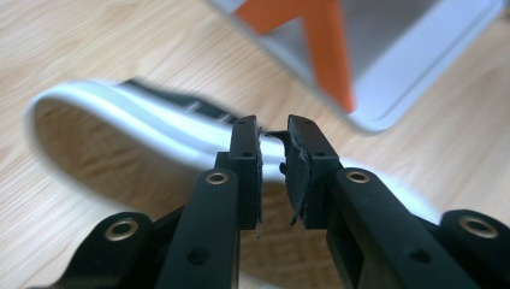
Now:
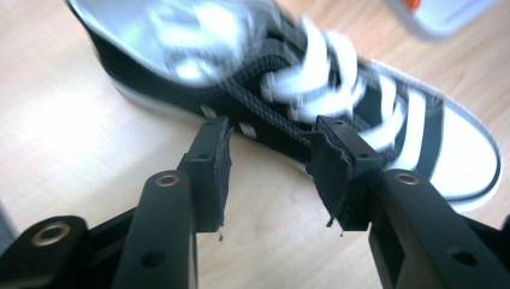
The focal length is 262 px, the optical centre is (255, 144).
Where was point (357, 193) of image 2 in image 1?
on the gripper
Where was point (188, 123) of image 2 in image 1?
hidden
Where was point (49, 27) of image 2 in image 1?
[7, 183]
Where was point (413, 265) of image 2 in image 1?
on the gripper
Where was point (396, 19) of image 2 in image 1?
[337, 119]
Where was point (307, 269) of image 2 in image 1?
out of view
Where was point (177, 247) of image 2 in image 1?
on the gripper
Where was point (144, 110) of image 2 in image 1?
hidden
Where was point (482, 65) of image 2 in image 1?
[428, 150]
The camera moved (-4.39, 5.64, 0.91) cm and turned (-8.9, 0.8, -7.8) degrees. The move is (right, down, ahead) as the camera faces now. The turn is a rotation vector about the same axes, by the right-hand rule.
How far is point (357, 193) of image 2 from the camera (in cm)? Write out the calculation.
Match in image 1: it moves with the camera, so can't triangulate
Depth ~ 8.1 cm
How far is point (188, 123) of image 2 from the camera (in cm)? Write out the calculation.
Match in image 1: hidden, so can't triangulate
Depth ~ 18.0 cm
